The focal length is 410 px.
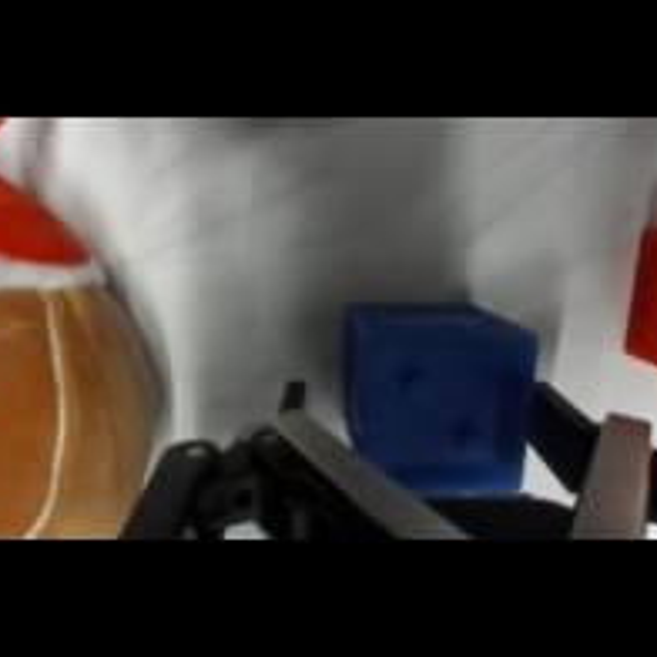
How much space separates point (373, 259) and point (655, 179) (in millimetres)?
119

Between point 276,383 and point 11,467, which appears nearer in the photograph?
point 11,467

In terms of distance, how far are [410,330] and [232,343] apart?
0.080 meters

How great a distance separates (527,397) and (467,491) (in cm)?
3.8

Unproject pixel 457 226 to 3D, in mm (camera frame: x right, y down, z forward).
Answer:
(53, -42, 165)

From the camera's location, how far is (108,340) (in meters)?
0.127

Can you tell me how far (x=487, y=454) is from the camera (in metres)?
0.134

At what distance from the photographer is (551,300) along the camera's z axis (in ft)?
0.573

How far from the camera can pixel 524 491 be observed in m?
0.198

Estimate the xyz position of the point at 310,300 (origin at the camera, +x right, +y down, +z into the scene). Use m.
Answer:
(-0.008, -0.012, 0.170)

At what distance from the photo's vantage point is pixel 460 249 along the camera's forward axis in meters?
0.168

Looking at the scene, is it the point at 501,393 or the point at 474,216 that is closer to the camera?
the point at 501,393

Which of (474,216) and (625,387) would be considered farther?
(625,387)

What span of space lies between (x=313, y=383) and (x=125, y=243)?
9.6cm

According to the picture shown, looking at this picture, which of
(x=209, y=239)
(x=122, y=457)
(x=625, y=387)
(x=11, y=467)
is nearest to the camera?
(x=11, y=467)

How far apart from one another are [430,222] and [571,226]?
0.194 ft

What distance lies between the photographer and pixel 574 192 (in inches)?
6.45

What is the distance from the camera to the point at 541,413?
134 millimetres

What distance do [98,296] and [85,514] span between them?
0.216 ft

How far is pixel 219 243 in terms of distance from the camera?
0.163 metres

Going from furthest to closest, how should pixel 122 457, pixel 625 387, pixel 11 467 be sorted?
pixel 625 387, pixel 122 457, pixel 11 467

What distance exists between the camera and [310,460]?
0.093 m

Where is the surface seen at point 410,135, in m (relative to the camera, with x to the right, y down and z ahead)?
(0.032, -0.074, 0.156)
